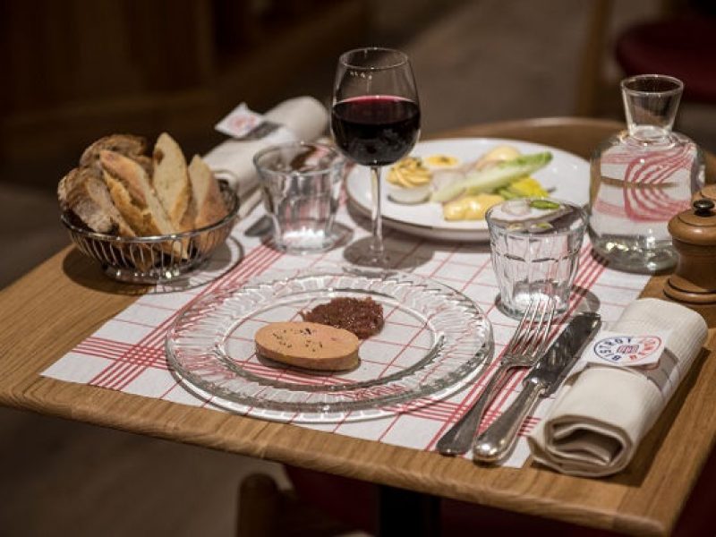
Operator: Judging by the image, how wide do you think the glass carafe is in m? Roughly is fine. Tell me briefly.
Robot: The glass carafe: about 0.1 m.
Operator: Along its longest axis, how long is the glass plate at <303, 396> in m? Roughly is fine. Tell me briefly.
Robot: My estimate is 0.3 m.
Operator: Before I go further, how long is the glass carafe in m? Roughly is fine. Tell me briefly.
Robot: I'd put the glass carafe at 0.2 m.
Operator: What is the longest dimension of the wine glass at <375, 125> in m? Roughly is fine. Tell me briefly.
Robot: Probably 0.2 m.
